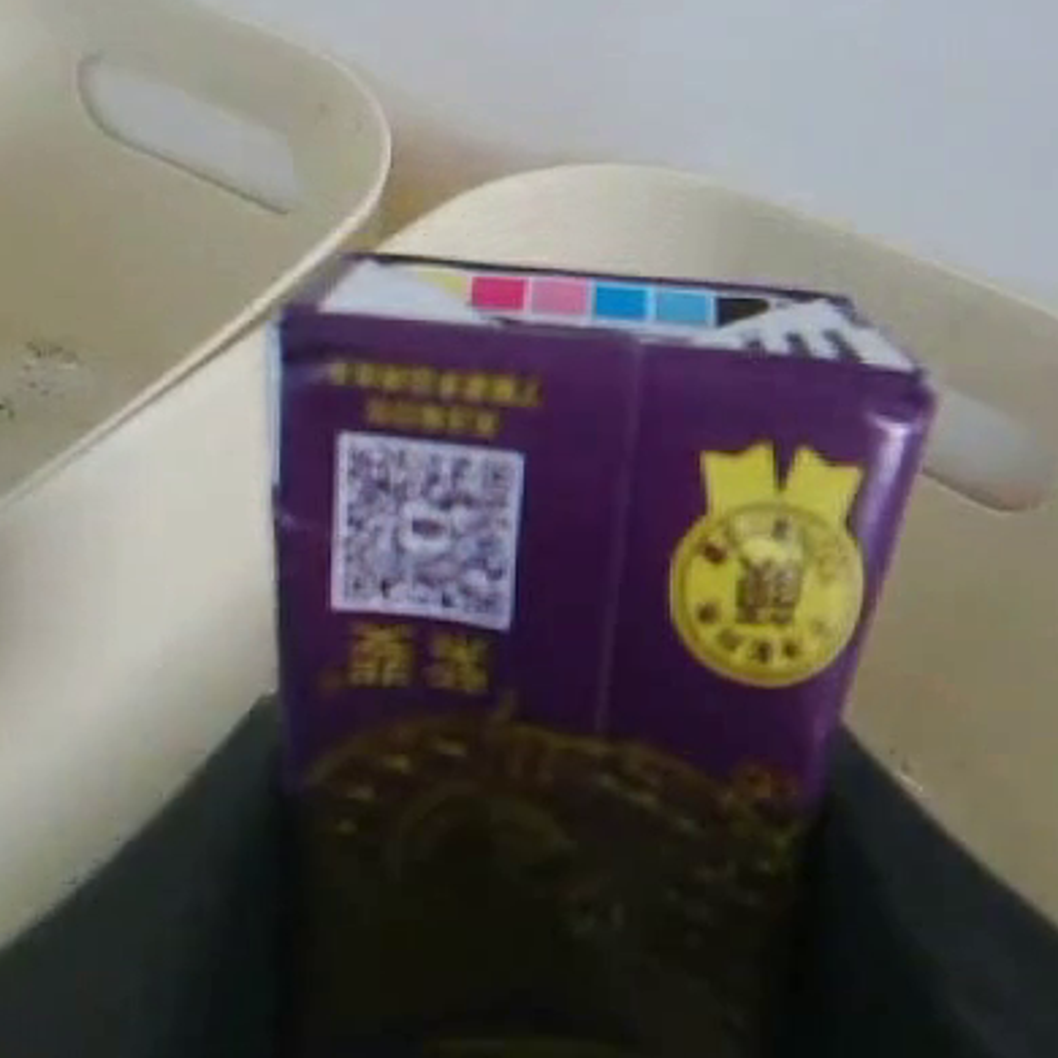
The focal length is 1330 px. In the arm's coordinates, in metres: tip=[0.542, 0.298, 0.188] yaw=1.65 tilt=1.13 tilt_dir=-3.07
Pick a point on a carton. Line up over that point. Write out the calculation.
Carton: at (581, 628)
Spot straight below the gripper: (543, 791)
Error right in the picture ~ 0.001 m
Error up in the picture ~ -0.010 m (measured in the arm's xy plane; from this camera angle, the point appears above the landing spot)
Picture right, in the arm's axes = (cos(yaw), sin(yaw)) = (cos(1.65), sin(1.65)) = (-0.079, 0.997)
Picture up, in the arm's axes = (-sin(yaw), cos(yaw)) = (-0.997, -0.079)
Move = error right * picture right + error up * picture up = 0.001 * (-0.079, 0.997) + (-0.010) * (-0.997, -0.079) = (0.010, 0.002) m
Goal = tip + move = (0.542, 0.298) + (0.010, 0.002) = (0.552, 0.300) m
Length of the move = sqrt(0.010**2 + 0.002**2) = 0.010 m
Lined up already (within 0.02 m)? 0.010 < 0.02, so yes
